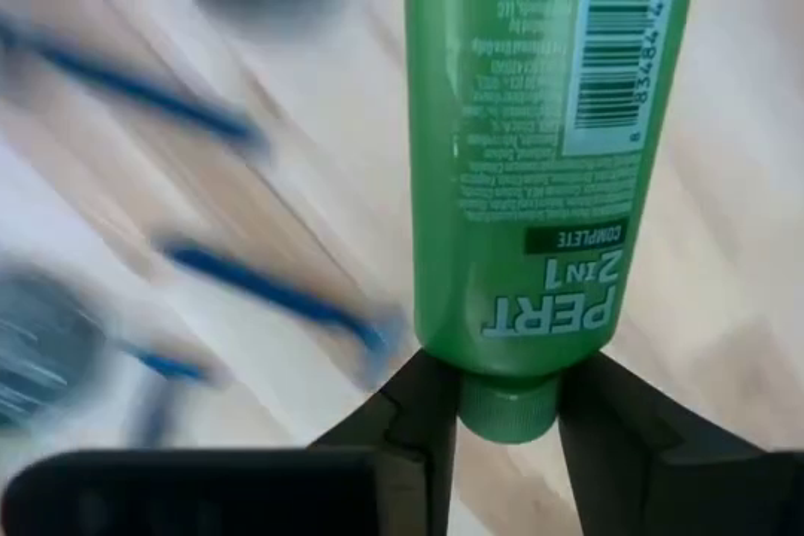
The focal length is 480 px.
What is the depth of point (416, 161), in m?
0.077
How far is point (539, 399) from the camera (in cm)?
8.9
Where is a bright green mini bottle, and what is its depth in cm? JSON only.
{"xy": [520, 179], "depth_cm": 6.9}
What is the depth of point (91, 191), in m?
0.229
